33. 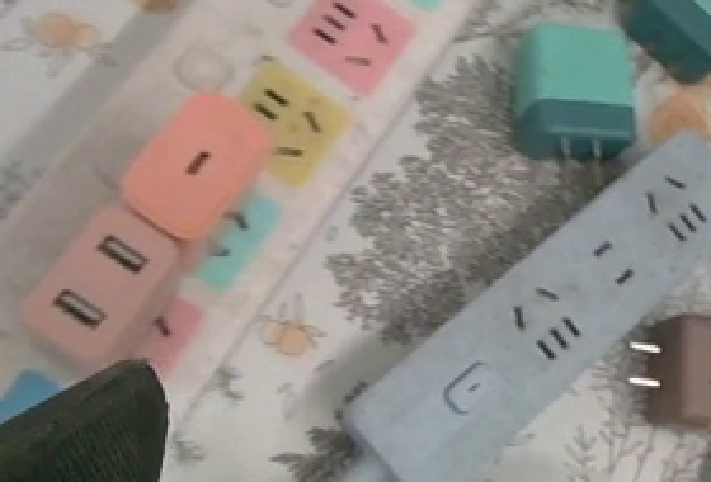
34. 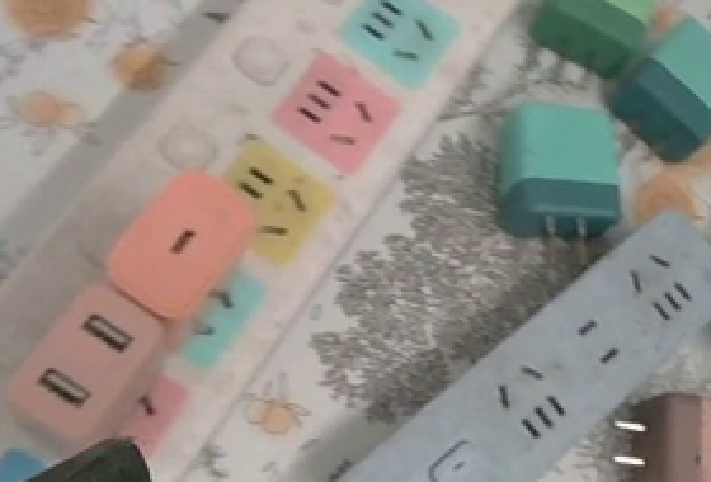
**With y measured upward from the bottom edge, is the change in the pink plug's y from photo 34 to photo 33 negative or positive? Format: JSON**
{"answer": "positive"}

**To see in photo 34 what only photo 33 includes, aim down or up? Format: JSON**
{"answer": "down"}

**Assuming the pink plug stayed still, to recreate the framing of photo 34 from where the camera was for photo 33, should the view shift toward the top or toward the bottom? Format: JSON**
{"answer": "toward the top"}

